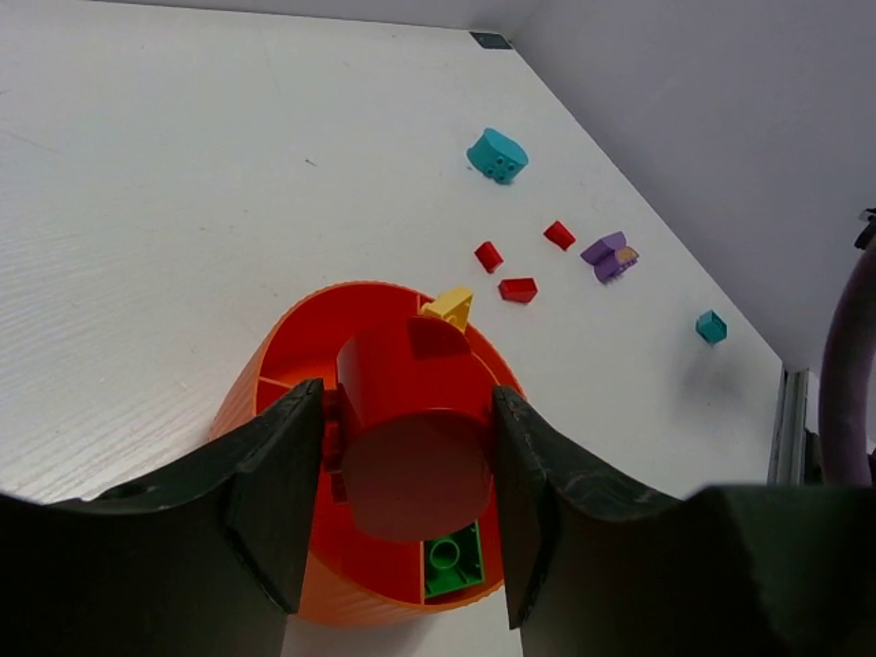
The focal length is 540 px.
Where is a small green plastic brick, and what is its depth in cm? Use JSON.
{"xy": [709, 325], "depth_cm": 69.8}
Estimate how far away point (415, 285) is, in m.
0.430
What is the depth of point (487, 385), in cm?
13.9
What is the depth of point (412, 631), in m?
0.286
